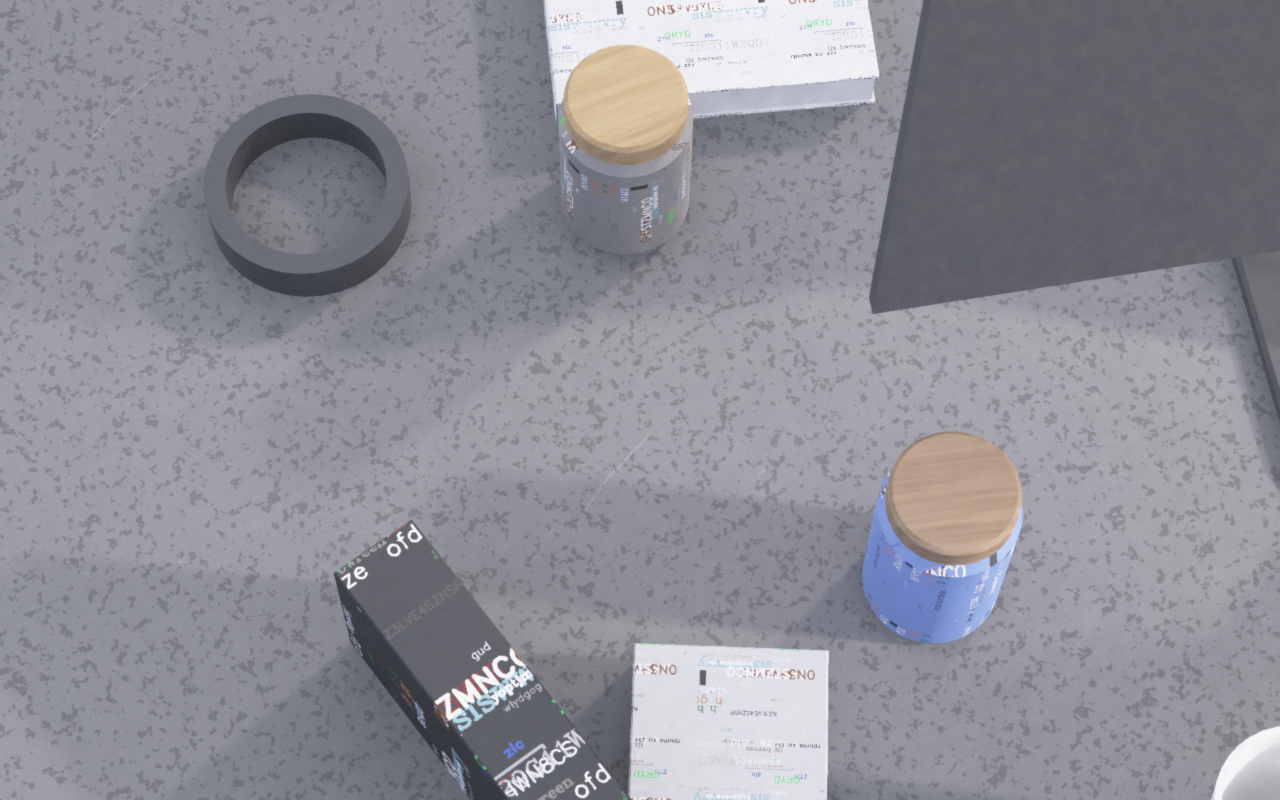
Work out which of the spot at (x=1171, y=35) and the jar seen at (x=625, y=149) is closer to the camera. spot at (x=1171, y=35)
Work out which of the spot at (x=399, y=24) and the spot at (x=947, y=444) is closer to the camera. spot at (x=947, y=444)
Work out which of the spot at (x=787, y=69) and the spot at (x=608, y=772) is closer to the camera. spot at (x=608, y=772)
The spot at (x=671, y=666) closer than 6 feet to the lens? Yes.
depth from camera for the spot at (x=988, y=287)
I need it in feet. Just the number. 4.0
